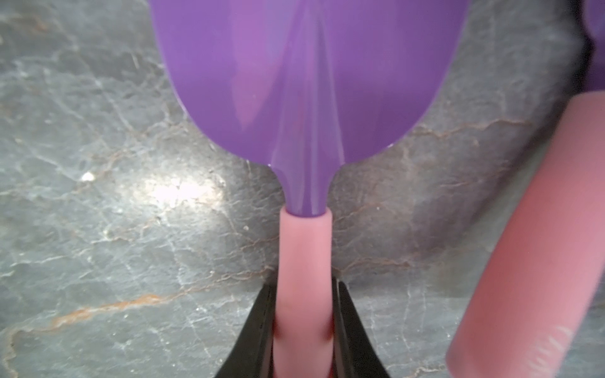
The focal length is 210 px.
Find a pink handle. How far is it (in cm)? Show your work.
Position in the image: (303, 339)
Opposite edges: (276, 292), (331, 293)
Span in the image = √((331 - 276)² + (293 - 292)²) = 55 px
True span ≈ 1.9 cm
Distance = focal length · true span / span in the image = 210 · 1.9 / 55 = 7.3 cm
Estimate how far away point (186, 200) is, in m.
0.076
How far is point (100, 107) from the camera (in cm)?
6.3
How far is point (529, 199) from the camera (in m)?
0.069
